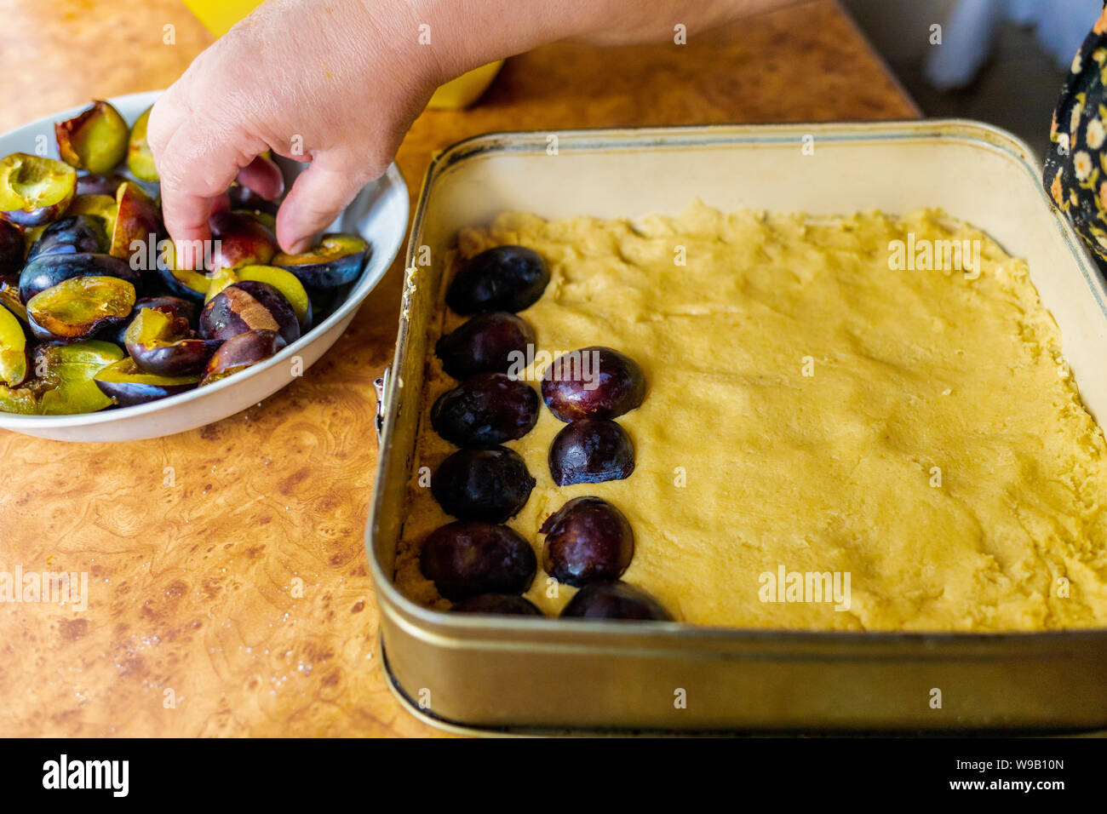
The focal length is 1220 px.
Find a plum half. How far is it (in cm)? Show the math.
Pixel: (69, 271)
Edges: (19, 277), (129, 265)
Apparent size = sqrt((129 - 19)^2 + (277 - 265)^2) = 111 px
Real size: about 4.3 cm
Distance from the camera = focal length * real size / apparent size = 1220 * 4.3 / 111 = 47.3 cm
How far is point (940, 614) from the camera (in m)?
0.41
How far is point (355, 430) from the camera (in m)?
0.49
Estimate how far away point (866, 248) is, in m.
0.54
